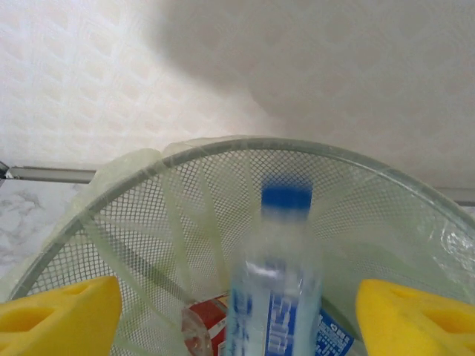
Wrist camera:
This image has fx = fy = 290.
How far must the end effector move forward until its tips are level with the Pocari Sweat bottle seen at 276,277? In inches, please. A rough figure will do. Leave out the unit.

3

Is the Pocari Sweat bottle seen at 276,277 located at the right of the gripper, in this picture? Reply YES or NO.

YES

